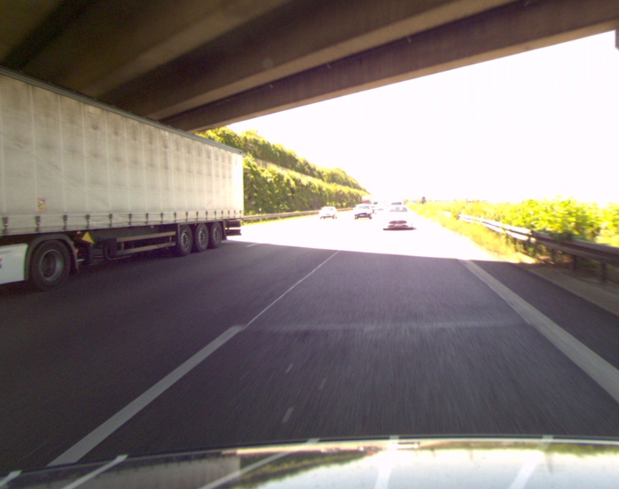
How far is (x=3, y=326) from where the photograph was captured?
7776 mm

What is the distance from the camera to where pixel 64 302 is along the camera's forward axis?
30.8ft

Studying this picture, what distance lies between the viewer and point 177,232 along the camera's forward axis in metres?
15.0

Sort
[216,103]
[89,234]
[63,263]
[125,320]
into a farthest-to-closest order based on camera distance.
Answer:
[216,103] → [89,234] → [63,263] → [125,320]

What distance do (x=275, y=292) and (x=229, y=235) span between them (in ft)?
40.3

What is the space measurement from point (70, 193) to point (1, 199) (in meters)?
1.66

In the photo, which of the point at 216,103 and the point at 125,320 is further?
the point at 216,103

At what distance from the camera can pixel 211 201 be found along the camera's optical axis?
685 inches

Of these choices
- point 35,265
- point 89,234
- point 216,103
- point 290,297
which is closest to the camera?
point 290,297

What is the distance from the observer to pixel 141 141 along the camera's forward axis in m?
12.9

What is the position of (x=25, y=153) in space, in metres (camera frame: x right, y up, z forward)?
(-4.94, 1.69, 9.23)

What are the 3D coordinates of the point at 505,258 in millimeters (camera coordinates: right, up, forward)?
(5333, -375, 11462)

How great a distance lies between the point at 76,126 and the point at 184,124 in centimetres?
1133

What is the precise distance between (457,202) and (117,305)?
25399 millimetres

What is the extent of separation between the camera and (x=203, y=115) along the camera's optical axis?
19742 millimetres

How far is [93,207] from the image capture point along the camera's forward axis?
11026 millimetres

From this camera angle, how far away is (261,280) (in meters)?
10.8

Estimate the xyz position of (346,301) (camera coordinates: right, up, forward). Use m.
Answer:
(0.71, -0.96, 7.92)

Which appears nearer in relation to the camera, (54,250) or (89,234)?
(54,250)

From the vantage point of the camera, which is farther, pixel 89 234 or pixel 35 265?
pixel 89 234

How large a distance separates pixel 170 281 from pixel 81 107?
13.7ft

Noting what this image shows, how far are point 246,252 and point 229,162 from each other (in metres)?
4.24

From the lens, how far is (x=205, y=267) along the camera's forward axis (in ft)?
44.1
